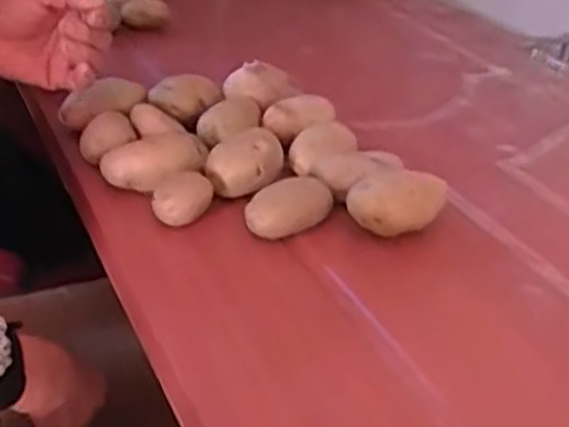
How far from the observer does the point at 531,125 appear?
0.94 m

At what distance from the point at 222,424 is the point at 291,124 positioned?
30.8 centimetres

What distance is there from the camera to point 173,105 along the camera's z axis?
82.7 cm

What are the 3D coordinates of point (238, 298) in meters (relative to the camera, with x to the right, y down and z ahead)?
(-0.039, 0.071, 0.661)

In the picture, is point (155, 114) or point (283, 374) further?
point (155, 114)

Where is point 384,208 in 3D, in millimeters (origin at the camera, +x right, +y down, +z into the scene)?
(86, -4, 684)

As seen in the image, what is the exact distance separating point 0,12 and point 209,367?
0.36 meters

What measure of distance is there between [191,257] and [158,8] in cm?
62.5

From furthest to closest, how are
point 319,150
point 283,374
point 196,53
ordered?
1. point 196,53
2. point 319,150
3. point 283,374

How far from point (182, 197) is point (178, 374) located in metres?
0.15

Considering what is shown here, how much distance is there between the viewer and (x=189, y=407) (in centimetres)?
66.6

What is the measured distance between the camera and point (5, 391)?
2.035ft

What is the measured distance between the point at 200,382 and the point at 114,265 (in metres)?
0.14

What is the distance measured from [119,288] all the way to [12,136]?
25.6 cm

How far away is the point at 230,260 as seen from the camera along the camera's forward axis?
0.67m

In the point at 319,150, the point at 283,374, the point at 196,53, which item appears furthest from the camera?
the point at 196,53

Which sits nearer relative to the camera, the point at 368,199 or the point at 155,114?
the point at 368,199

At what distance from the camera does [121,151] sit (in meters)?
0.72

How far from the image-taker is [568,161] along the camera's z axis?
868 mm

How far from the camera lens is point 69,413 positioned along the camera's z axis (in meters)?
0.69

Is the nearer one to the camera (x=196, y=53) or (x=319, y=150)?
(x=319, y=150)

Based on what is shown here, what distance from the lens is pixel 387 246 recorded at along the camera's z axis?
2.277 ft

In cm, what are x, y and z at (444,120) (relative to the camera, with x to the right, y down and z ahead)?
(18.9, -11.0, 94.4)
